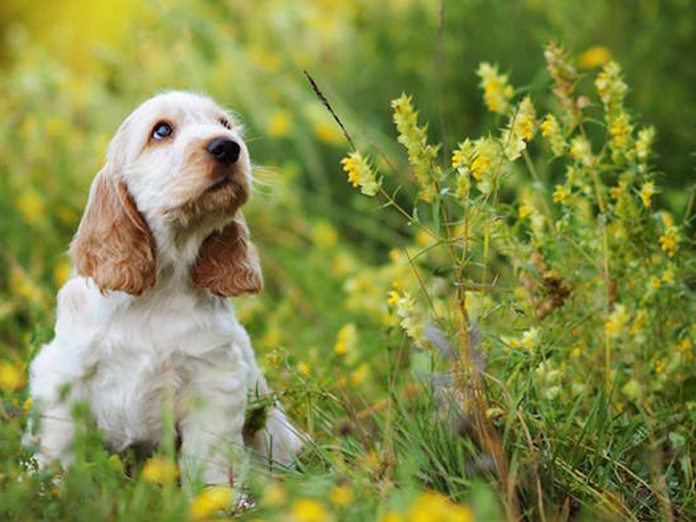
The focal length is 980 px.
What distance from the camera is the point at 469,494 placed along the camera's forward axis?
235 cm

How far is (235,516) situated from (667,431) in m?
1.26

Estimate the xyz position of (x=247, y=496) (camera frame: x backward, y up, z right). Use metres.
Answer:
(-2.62, -0.63, -0.27)

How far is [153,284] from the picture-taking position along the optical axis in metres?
2.83

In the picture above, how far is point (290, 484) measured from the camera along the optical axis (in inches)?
90.8

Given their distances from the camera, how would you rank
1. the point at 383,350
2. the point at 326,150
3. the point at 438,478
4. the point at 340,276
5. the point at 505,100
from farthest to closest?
the point at 326,150
the point at 340,276
the point at 383,350
the point at 505,100
the point at 438,478

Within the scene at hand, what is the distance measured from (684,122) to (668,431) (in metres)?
2.74

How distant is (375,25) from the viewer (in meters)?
5.92

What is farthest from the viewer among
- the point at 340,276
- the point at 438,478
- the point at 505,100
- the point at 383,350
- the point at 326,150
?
the point at 326,150

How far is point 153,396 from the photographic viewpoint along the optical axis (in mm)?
2748

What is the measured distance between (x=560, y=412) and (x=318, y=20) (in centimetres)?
411

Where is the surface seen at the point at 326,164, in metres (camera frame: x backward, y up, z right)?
(-5.75, 0.56, -0.12)

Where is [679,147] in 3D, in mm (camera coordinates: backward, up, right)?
(-5214, 597, 1746)

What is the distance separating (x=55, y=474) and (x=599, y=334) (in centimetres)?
167

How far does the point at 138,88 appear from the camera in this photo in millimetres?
5844

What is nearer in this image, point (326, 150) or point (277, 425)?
point (277, 425)

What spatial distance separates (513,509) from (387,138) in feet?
10.3

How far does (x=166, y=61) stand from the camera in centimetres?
595

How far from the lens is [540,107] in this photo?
5.52 meters

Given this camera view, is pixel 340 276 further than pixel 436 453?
Yes

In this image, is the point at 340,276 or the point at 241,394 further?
the point at 340,276

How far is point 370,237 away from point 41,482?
3242mm

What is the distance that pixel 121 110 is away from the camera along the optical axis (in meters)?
5.90
